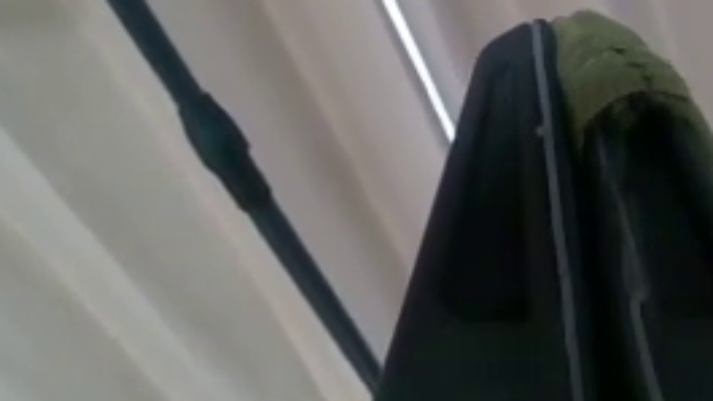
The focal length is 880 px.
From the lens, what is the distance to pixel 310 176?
0.982 m

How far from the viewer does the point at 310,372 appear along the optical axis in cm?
119.0

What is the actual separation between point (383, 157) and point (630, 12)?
12.34 inches

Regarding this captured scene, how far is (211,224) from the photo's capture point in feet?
3.247

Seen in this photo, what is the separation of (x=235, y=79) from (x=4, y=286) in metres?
0.367

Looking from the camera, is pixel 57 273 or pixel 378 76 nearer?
pixel 378 76

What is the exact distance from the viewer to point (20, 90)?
0.853 m

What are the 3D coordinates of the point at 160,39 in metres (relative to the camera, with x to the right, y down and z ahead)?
(-0.112, -0.095, 0.526)

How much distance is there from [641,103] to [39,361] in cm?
109.2

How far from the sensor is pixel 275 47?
88.9 cm

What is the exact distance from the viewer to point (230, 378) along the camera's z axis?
3.866ft

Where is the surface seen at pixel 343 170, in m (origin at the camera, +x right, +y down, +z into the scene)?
(-0.012, -0.035, 1.006)

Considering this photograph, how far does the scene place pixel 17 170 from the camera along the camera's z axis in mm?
918

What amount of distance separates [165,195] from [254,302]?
194mm

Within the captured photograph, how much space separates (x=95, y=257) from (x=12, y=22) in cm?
29.9

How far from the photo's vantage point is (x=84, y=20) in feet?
2.637

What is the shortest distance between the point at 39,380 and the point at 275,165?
416 millimetres

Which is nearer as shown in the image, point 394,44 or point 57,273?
point 394,44

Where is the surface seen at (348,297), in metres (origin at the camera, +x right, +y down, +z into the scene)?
(-0.005, 0.113, 1.085)

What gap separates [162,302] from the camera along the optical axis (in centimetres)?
107.5
